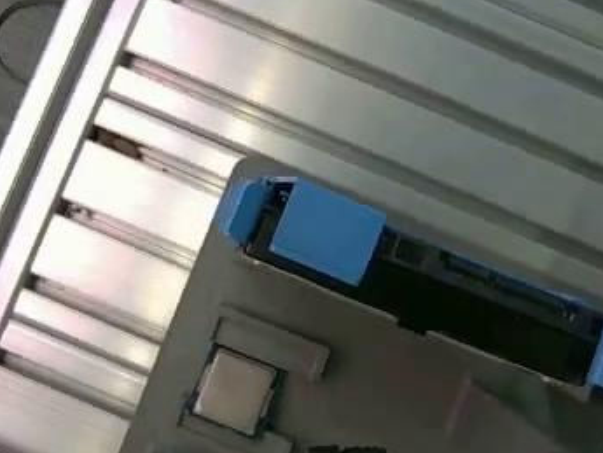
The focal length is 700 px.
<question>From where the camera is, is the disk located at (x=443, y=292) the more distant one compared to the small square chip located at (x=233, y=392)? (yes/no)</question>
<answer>no</answer>
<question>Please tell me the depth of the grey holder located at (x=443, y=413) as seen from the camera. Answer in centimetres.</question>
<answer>It's about 33.4 centimetres away.</answer>
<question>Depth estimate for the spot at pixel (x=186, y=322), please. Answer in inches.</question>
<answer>Its depth is about 13.2 inches.</answer>
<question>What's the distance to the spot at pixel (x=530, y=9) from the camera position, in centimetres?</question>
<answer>The spot at pixel (x=530, y=9) sits about 34.8 centimetres away.</answer>
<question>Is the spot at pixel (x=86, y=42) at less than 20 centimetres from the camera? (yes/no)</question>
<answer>no</answer>
